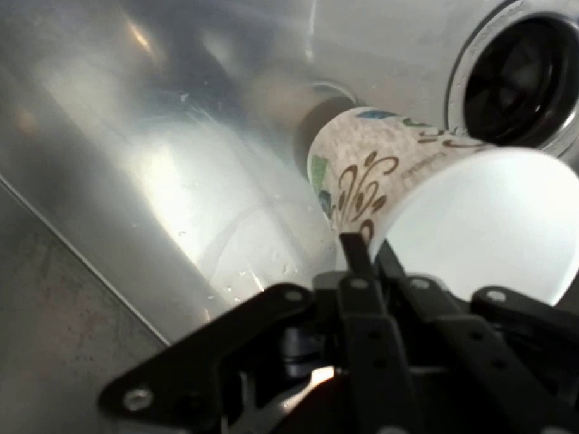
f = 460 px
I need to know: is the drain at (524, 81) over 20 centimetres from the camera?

yep

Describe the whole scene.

A black gripper reaches into a shiny metal sink toward a paper cup with a brown swirl pattern and a white interior. A round, dark drain opening is at the upper right, and the metal surface shows bright reflections and a few water drops.

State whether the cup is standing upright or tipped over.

Tipped over

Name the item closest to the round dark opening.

A patterned paper cup is next to the round dark opening.

